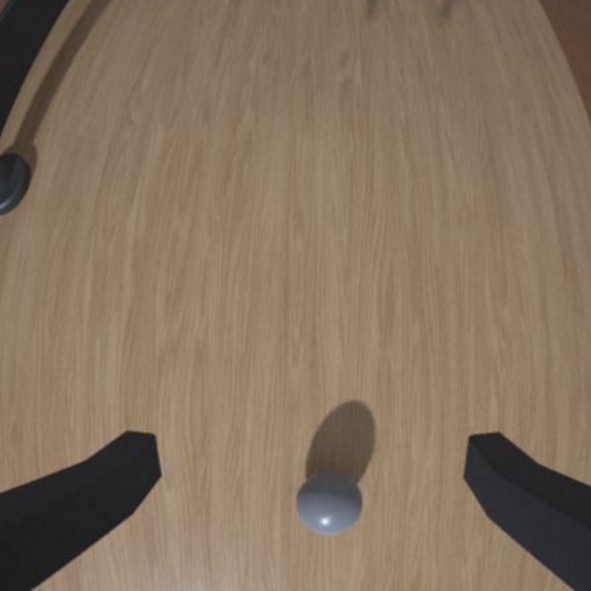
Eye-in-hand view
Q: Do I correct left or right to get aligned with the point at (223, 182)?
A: left
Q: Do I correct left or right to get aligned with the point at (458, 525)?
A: right
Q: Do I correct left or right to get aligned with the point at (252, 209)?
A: left
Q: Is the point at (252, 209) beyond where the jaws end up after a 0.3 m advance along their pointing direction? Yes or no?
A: yes
